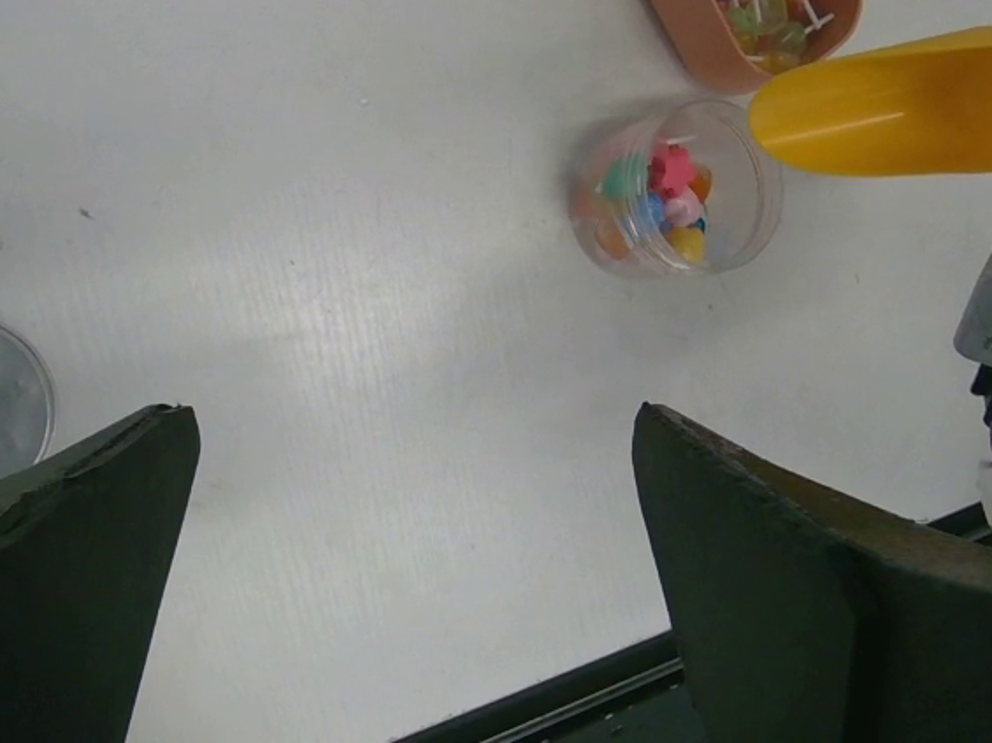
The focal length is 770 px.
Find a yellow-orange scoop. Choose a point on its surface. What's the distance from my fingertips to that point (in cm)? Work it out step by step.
Where the fingertips would meet: pixel (411, 424), depth: about 14.9 cm
Yellow-orange scoop: pixel (973, 100), depth: about 31.3 cm
Ahead = object depth - fingertip depth = 31.3 - 14.9 = 16.4 cm
Right of the fingertips: about 23.2 cm
Down from the fingertips: about -11.3 cm
Straight-line distance = sqrt(ahead^2 + right^2 + down^2) = sqrt(16.4^2 + 23.2^2 + (-11.3)^2) = 30.6 cm
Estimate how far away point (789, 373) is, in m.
0.45
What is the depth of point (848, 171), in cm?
33.9
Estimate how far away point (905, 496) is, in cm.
48.8
